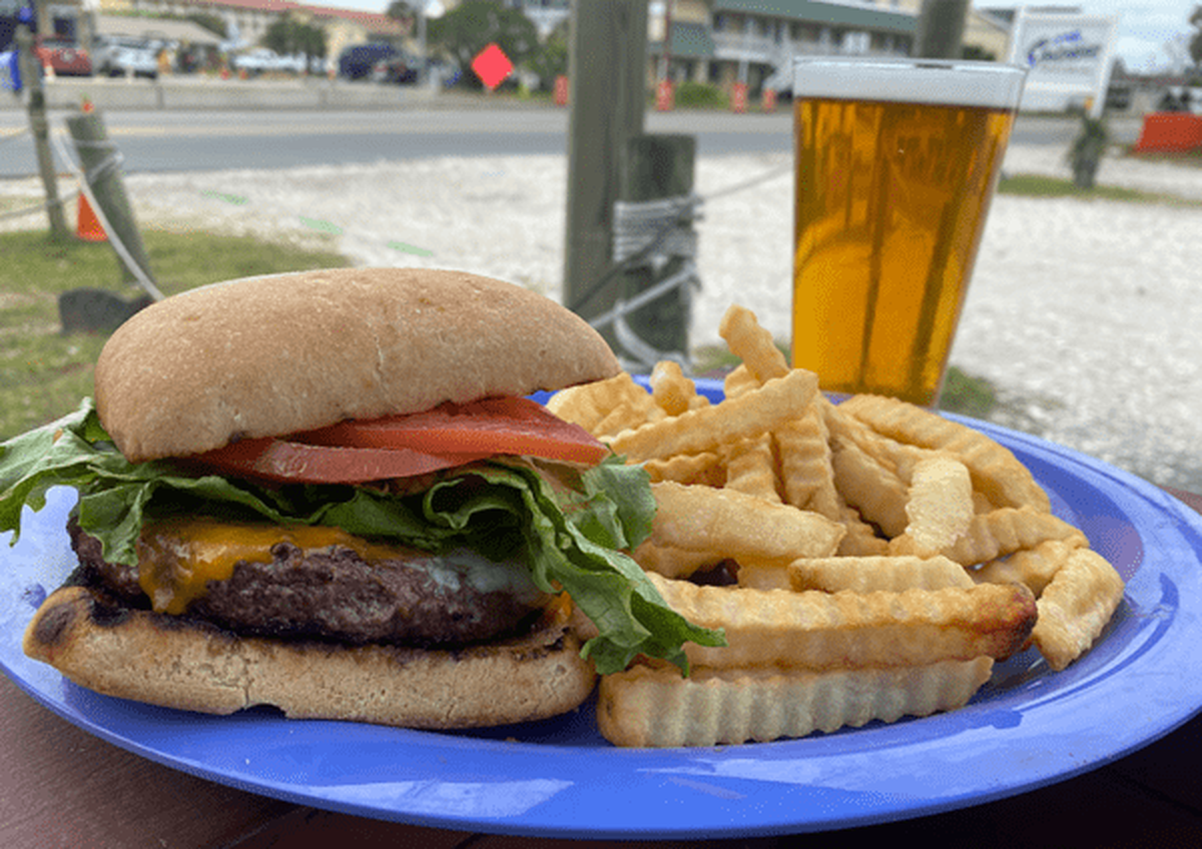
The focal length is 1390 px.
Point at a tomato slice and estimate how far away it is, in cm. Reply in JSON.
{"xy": [411, 445], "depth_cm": 29.9}
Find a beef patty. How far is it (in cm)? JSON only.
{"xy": [353, 593], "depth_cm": 28.6}
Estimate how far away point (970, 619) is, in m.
0.273
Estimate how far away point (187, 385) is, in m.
0.286
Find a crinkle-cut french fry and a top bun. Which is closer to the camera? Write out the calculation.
Crinkle-cut french fry: at (774, 701), depth: about 26.8 cm
Top bun: at (329, 353), depth: about 29.6 cm
Comparison: 26.8 < 29.6
Closer: crinkle-cut french fry
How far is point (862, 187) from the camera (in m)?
0.421
